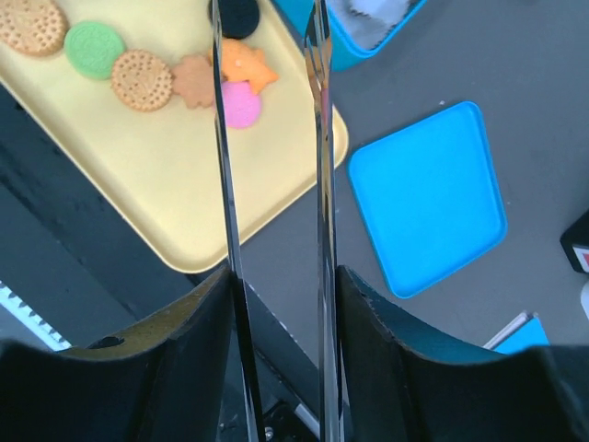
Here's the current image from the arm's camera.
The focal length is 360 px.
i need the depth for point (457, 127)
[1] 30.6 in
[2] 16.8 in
[2] 16.8 in
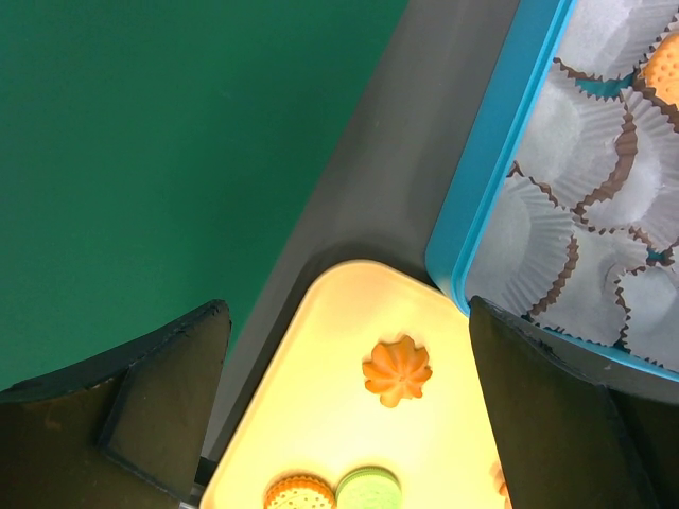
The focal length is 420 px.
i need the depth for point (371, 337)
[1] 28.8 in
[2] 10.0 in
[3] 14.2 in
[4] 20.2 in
[2] 10.0 in
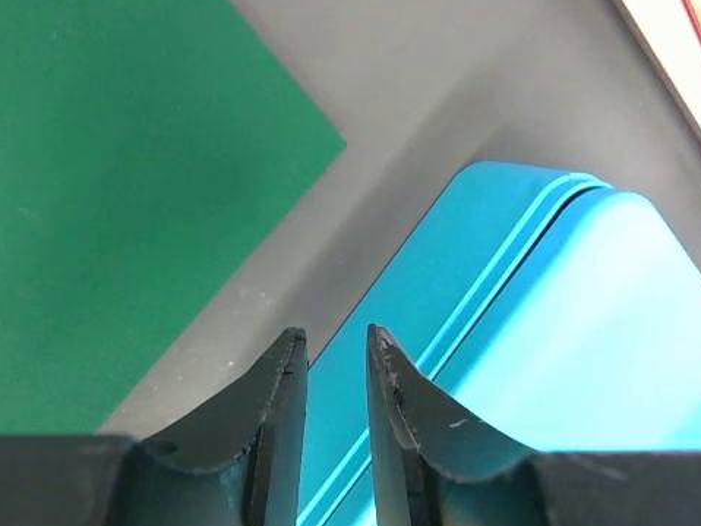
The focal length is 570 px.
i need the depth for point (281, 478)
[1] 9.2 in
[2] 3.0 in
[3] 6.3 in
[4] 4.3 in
[2] 3.0 in
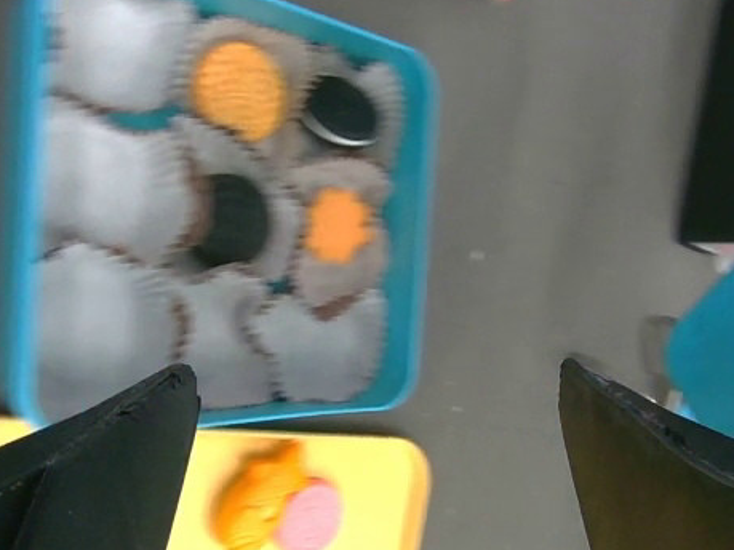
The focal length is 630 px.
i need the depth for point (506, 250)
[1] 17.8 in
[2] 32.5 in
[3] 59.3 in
[1] 17.8 in
